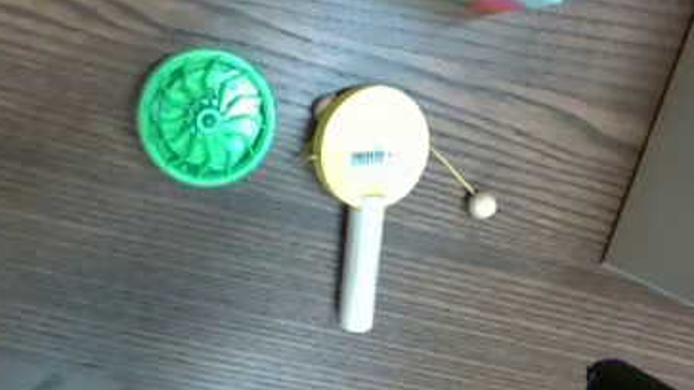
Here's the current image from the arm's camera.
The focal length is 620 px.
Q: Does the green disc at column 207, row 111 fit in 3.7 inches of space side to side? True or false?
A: True.
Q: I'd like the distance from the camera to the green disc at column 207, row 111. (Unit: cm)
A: 23.0 centimeters.
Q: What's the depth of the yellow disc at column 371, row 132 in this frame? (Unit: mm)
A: 248 millimeters.
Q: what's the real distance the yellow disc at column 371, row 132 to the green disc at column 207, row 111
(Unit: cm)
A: 6.6 centimeters.
